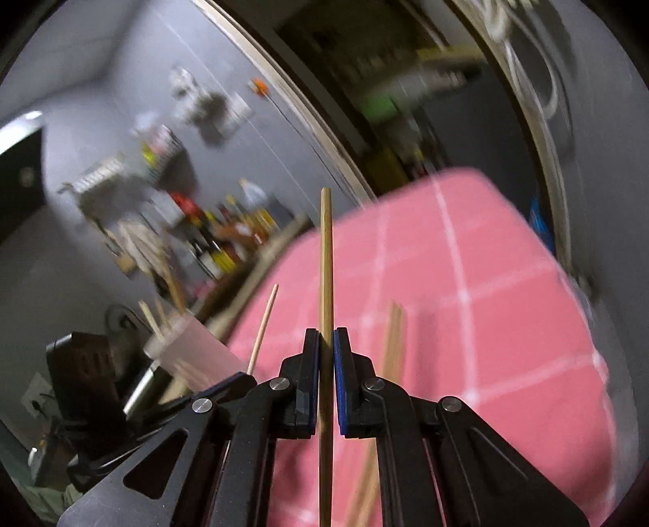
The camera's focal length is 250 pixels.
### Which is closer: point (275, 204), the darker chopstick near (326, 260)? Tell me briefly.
The nearer one is the darker chopstick near (326, 260).

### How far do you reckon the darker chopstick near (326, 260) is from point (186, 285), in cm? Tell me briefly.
I'd say 107.0 centimeters.

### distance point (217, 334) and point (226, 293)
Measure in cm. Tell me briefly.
Around 16.5 centimeters.

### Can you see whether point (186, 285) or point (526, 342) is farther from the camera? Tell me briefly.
Point (186, 285) is the farther one.

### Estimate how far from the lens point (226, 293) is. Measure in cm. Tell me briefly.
The depth is 66.3 centimeters.

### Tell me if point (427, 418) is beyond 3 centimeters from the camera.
Yep.

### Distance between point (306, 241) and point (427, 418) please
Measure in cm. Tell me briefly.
Somewhere around 55.5 centimeters.

